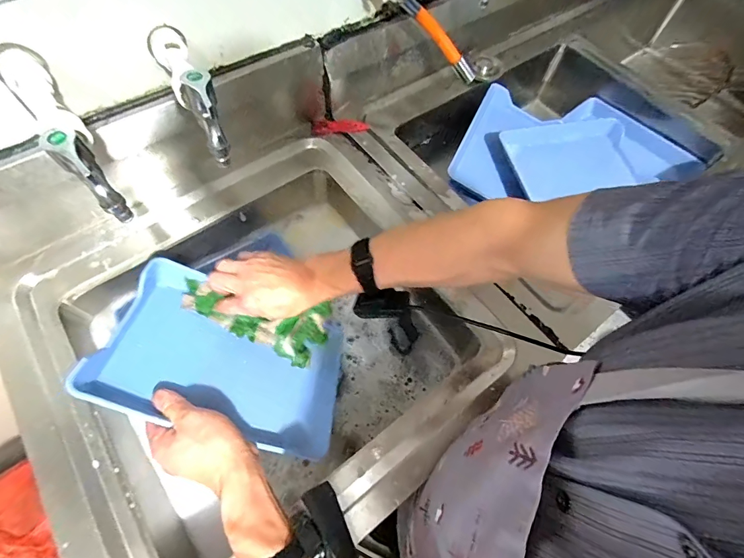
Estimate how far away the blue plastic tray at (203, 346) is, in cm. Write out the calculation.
Edge pixels: (78, 361), (329, 446)
Physical size ~ 34.1 cm
Size in pixels = sqrt((329 - 78)**2 + (446 - 361)**2) = 265 px
Focal length ~ 380 px
Distance = focal length * physical size / size in pixels = 380 * 34.1 / 265 = 48.9 cm
